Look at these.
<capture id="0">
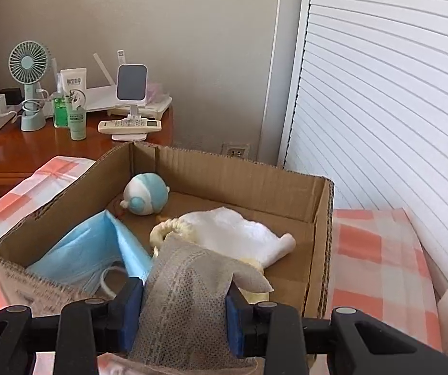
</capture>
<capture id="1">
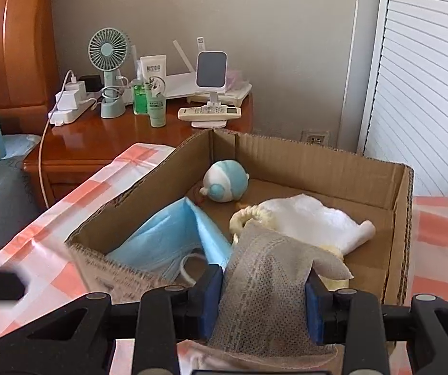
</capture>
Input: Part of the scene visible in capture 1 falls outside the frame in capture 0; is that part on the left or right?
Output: left
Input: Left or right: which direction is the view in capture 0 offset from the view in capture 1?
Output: right
